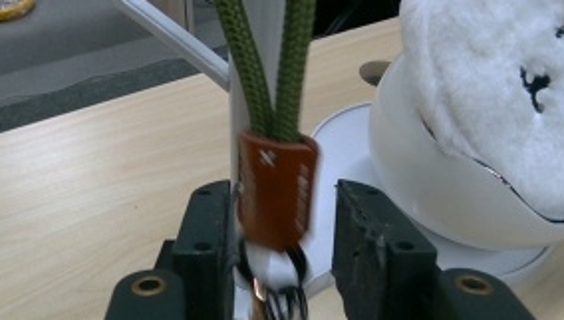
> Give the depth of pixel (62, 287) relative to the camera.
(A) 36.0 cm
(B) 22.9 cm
B
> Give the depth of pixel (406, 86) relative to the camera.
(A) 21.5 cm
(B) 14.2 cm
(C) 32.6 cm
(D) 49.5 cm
A
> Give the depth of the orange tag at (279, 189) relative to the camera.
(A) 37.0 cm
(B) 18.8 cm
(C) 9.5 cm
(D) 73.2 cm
C
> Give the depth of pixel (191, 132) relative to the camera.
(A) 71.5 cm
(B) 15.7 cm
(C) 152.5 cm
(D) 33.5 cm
D
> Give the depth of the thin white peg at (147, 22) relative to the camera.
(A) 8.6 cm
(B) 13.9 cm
B
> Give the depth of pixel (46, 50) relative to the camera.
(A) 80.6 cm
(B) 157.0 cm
B
